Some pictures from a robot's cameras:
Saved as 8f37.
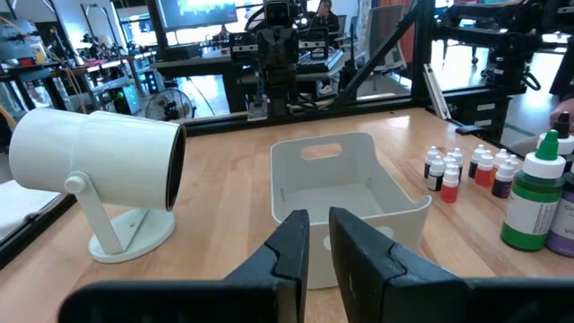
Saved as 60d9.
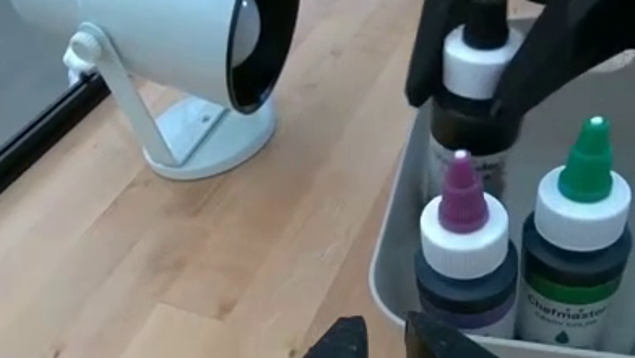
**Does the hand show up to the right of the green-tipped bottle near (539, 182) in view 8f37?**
No.

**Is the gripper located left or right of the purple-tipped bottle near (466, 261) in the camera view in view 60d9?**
left

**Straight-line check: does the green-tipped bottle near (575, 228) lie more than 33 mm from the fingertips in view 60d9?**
Yes.

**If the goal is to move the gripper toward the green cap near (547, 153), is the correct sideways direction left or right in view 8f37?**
right

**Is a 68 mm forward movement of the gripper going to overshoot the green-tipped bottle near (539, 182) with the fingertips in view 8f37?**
No.

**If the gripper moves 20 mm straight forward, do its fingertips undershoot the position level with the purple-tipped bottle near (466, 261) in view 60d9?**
Yes.

